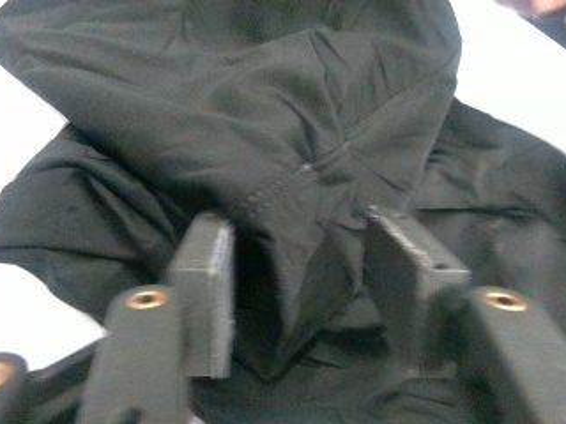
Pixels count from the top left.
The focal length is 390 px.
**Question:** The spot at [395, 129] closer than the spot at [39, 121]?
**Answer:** no

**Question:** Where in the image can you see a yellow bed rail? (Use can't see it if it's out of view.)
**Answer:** can't see it

